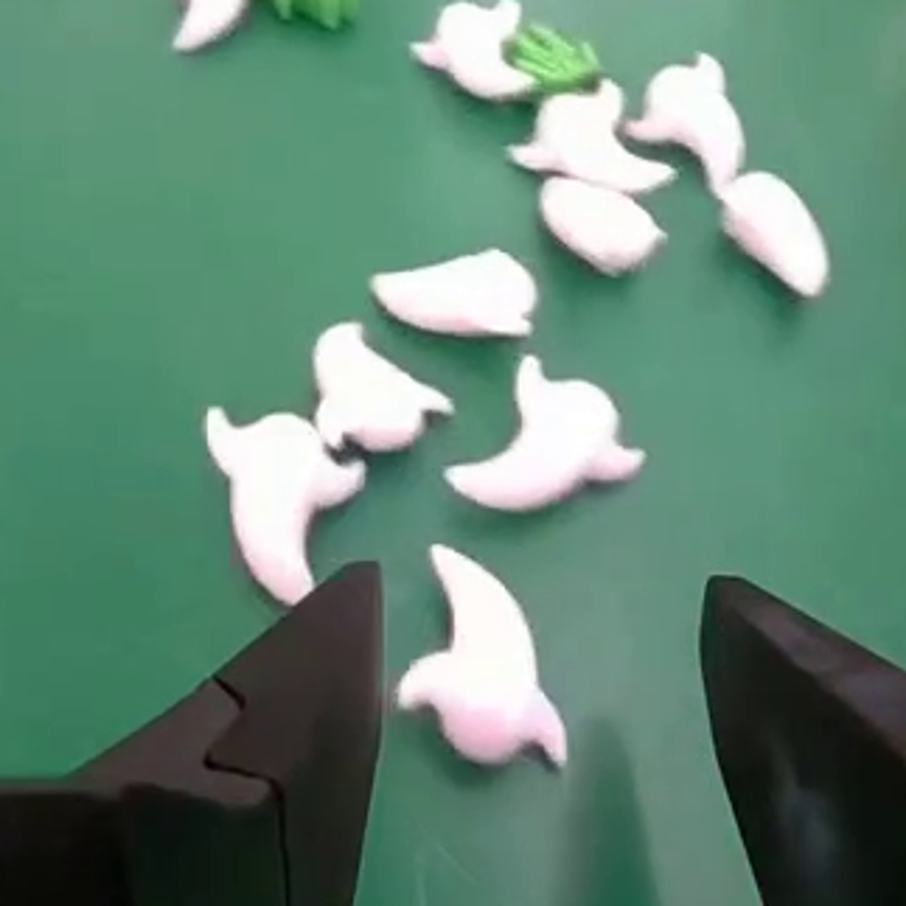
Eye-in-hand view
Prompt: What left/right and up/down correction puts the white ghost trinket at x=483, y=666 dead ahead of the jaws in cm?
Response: 0.7 centimetres left; 2.1 centimetres down

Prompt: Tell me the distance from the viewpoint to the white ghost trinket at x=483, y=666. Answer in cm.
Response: 13.6 centimetres

